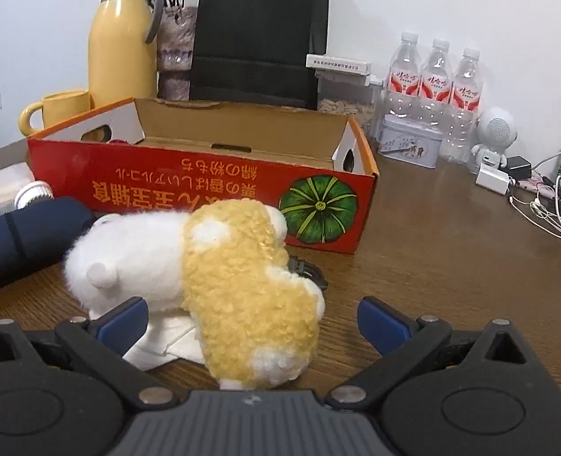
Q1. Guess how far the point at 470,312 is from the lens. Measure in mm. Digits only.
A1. 217

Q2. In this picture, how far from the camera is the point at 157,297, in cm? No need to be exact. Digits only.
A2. 15

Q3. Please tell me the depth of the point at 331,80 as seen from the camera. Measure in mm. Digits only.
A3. 505

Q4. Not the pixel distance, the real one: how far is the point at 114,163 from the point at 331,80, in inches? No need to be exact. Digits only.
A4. 15

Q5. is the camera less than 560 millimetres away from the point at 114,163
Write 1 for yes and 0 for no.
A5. 1

